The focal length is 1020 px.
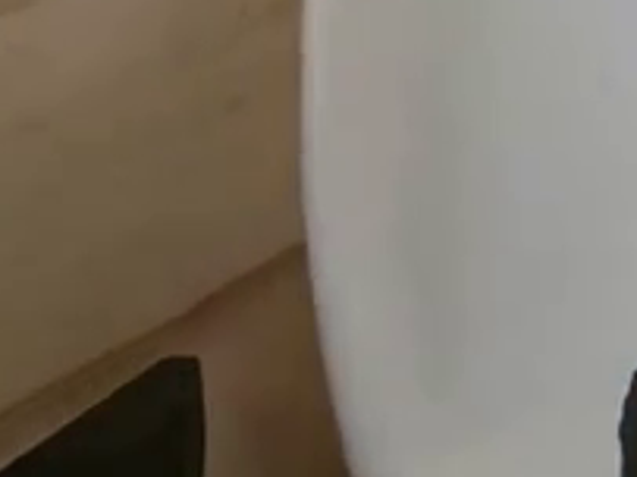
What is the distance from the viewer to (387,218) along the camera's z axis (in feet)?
0.384

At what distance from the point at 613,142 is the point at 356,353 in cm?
4.7

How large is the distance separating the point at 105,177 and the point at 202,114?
1.4 centimetres

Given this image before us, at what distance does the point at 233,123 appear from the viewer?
0.123 meters

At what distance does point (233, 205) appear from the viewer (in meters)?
0.125

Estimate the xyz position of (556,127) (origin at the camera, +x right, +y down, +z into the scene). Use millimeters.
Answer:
(31, -14, 131)

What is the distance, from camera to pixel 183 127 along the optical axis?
121 mm

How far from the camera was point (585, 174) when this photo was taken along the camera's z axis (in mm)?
134

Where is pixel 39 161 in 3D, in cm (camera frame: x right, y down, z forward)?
(-3.2, -0.9, 11.5)

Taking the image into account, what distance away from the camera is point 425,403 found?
0.125 m

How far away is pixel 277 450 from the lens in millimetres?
132

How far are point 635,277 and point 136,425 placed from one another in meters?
0.079

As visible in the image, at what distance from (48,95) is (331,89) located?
0.108 feet

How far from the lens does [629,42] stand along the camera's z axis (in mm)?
133

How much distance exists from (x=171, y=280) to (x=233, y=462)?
25mm

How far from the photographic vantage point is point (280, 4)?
123 millimetres

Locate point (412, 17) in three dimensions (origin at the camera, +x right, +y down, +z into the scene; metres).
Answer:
(0.011, -0.025, 0.115)

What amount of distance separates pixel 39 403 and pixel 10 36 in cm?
4.2
